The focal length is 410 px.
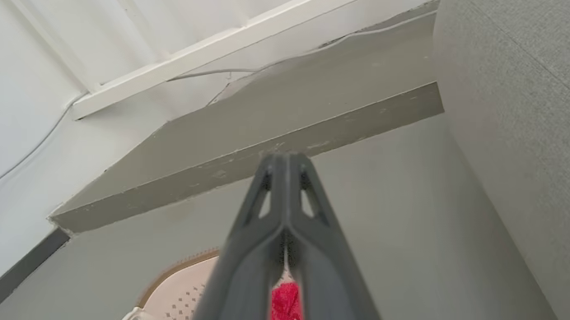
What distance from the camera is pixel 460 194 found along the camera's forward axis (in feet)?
1.96

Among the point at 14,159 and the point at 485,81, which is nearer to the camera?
the point at 485,81

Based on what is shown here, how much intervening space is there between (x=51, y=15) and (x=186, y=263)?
62.7cm

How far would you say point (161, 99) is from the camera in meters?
1.03

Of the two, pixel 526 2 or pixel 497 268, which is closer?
pixel 526 2

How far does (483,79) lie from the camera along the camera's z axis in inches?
14.01

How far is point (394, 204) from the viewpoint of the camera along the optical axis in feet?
2.09

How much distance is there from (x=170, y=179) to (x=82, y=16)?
415mm

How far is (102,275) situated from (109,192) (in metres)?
0.18

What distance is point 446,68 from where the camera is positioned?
451mm

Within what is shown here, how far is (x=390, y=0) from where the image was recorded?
0.90m

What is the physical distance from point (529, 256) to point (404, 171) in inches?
12.45

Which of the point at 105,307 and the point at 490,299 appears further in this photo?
the point at 105,307

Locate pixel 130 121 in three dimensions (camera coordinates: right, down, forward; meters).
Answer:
(-0.385, -0.096, 0.998)

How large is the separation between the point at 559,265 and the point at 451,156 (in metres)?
0.38

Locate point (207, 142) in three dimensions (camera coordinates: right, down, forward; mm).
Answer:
(-170, -38, 885)

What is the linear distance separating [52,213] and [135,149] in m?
0.24

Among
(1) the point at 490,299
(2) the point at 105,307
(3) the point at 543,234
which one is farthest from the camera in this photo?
(2) the point at 105,307

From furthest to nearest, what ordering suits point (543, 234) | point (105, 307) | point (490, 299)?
point (105, 307)
point (490, 299)
point (543, 234)

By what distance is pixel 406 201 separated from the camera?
2.064 ft

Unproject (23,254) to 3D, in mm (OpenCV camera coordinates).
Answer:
(-603, 219, 925)

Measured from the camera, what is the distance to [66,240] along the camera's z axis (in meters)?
0.98

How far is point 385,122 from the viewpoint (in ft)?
2.46
